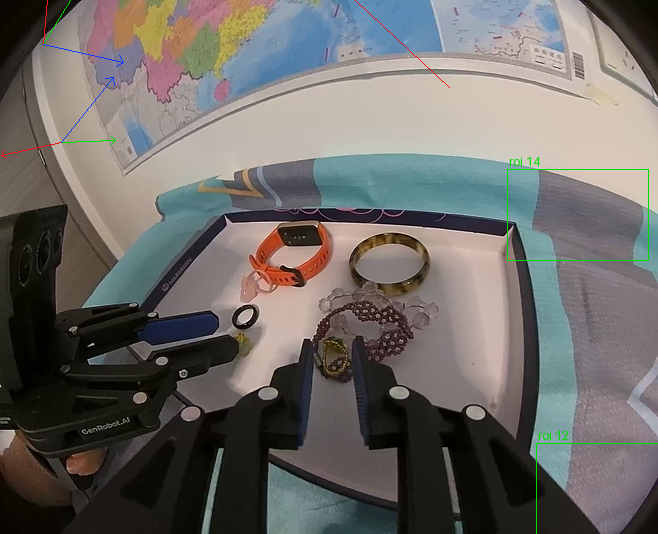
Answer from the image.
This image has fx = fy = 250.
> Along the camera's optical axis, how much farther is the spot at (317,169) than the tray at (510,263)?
Around 0.128 metres
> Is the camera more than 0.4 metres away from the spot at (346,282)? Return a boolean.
False
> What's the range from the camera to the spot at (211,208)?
Around 0.401 metres
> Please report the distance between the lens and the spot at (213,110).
Around 0.275 metres
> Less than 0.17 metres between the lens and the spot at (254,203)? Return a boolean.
False
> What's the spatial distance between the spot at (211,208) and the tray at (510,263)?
Around 0.442 metres
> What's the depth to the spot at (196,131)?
Around 0.315 metres
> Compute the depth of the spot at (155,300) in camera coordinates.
Around 0.205 metres
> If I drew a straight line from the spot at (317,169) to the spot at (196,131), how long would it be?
Around 0.240 metres
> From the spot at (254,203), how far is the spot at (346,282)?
Around 0.248 metres
